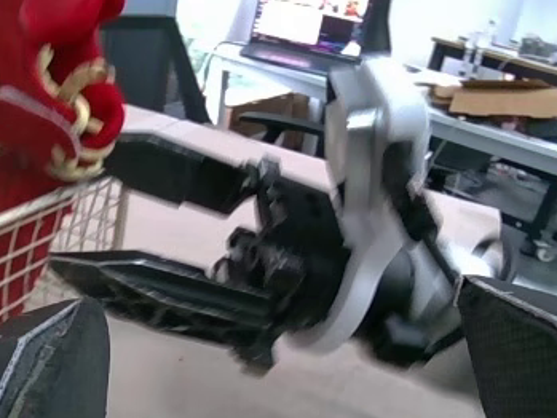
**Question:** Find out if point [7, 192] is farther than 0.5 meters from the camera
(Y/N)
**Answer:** N

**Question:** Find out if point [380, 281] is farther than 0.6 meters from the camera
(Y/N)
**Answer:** N

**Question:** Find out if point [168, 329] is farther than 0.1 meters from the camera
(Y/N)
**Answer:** Y

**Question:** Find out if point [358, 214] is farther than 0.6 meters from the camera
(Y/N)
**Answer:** N

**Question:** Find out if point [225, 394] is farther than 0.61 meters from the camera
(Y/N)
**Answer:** N

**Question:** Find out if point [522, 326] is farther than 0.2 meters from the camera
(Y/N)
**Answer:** N

